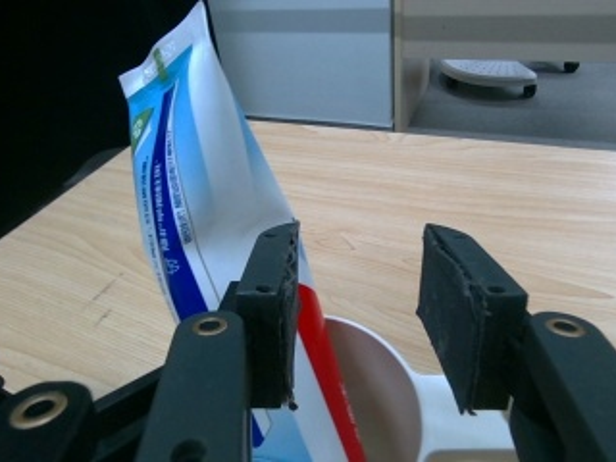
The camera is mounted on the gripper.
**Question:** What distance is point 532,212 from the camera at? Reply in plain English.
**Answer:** From the lens, point 532,212 is about 32.3 cm away.

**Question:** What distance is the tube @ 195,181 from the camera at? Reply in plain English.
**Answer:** From the lens, the tube @ 195,181 is about 12.1 cm away.

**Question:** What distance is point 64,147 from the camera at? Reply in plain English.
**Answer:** From the lens, point 64,147 is about 138.3 cm away.

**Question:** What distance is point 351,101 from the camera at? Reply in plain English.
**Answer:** From the lens, point 351,101 is about 153.4 cm away.

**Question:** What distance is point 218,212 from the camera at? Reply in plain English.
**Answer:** From the lens, point 218,212 is about 12.3 cm away.

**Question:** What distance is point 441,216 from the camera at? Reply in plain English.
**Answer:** From the lens, point 441,216 is about 33.4 cm away.

